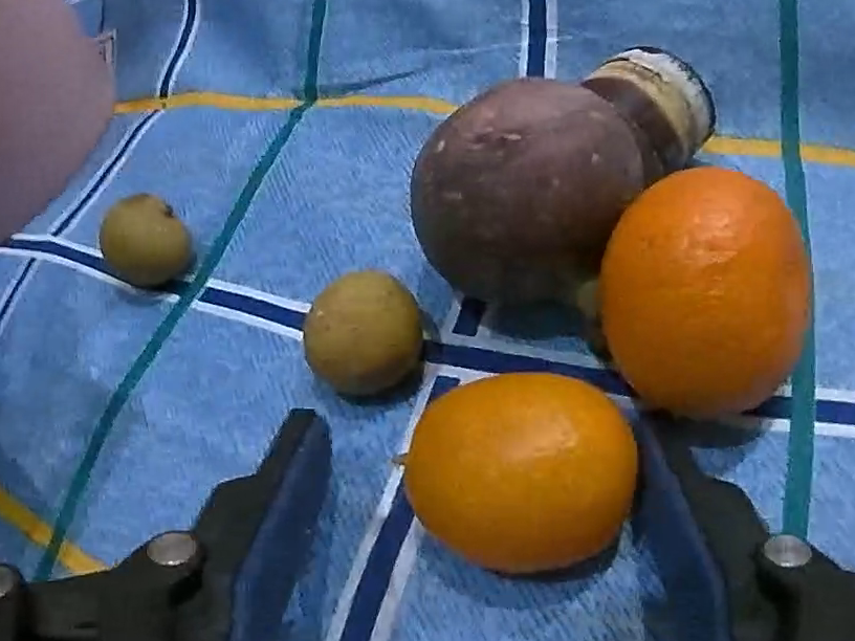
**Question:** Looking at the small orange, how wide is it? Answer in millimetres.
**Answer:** 39

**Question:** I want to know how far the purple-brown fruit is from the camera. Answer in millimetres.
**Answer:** 116

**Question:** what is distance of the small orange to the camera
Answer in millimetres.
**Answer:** 94

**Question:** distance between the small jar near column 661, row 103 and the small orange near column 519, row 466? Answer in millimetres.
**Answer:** 91

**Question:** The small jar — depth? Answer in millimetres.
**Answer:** 143

